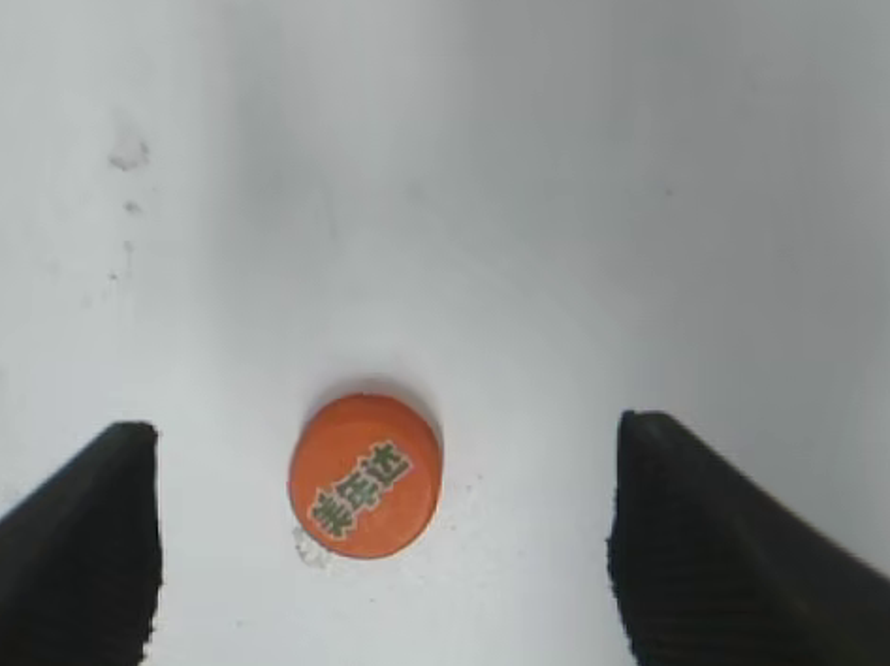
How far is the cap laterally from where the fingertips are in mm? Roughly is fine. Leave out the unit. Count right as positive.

-4

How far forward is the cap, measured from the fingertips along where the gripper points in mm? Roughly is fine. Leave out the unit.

42

